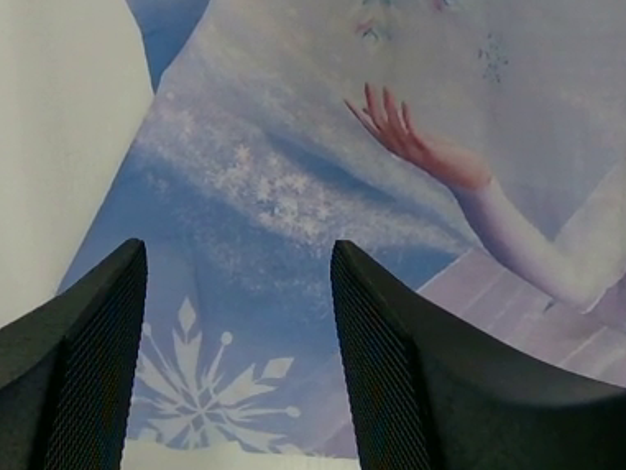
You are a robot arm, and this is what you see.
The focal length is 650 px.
spatial distance the surface at <296, 99> to the surface at <280, 222>:
3.5 in
the surface at <612, 40> camera depth:
8.5 in
the surface at <30, 395> → the surface at <492, 45> length:
7.2 in
Distance (the surface at <612, 40>, the surface at <217, 32>):
5.4 in
range offset the surface at <280, 222> behind the surface at <30, 395>:
9.8 in
camera-to-surface at <437, 252> distance:
11.7 in
further back: the surface at <217, 32> or the surface at <492, 45>:
The surface at <217, 32>
distance from camera to the surface at <296, 99>:
9.5 in
